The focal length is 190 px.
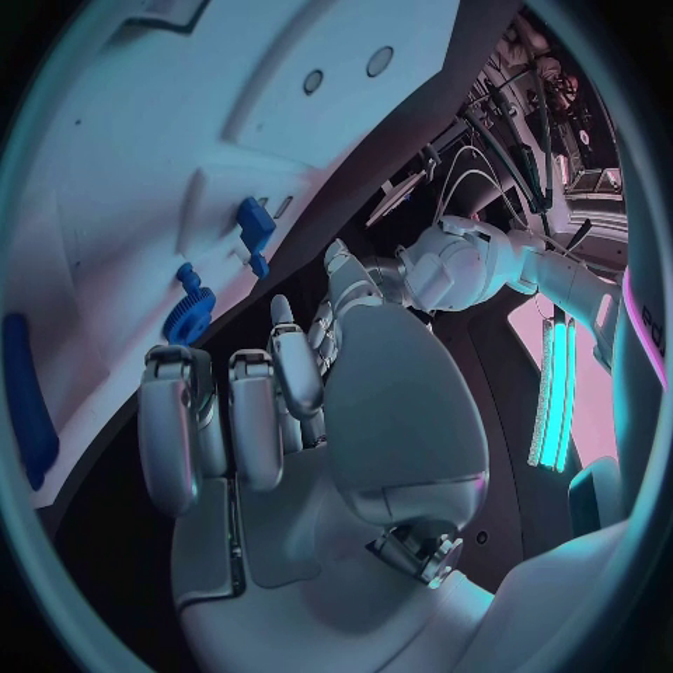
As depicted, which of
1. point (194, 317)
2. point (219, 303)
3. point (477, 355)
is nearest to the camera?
point (194, 317)

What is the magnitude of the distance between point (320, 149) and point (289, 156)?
33 millimetres

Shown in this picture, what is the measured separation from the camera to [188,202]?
0.073 m

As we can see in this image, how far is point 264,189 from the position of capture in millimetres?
115

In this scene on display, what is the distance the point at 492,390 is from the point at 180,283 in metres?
2.136

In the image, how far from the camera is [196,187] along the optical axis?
6.9cm

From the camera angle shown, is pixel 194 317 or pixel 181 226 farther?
pixel 194 317

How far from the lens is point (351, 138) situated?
0.134m

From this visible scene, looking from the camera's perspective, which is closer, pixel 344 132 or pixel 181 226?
pixel 181 226

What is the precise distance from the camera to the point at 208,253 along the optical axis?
12.6cm

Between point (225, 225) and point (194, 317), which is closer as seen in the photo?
point (225, 225)

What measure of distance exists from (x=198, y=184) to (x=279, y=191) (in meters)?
0.076

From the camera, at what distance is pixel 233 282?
22.1cm

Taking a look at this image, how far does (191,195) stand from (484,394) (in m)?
2.151

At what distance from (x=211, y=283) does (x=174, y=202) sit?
0.115 m

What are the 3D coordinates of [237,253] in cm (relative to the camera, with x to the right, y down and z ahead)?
(-9.1, -6.5, 16.3)

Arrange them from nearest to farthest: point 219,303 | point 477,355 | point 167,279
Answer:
1. point 167,279
2. point 219,303
3. point 477,355

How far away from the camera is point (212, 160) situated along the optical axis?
6.6 centimetres

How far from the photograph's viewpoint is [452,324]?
260.8 cm

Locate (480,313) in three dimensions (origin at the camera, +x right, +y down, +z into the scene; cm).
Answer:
(209.8, -26.6, 217.8)

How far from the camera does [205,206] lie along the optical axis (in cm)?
8.0

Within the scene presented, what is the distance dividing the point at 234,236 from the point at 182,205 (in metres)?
0.060

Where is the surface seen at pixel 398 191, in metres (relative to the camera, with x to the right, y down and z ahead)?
(0.522, -0.903, 1.249)
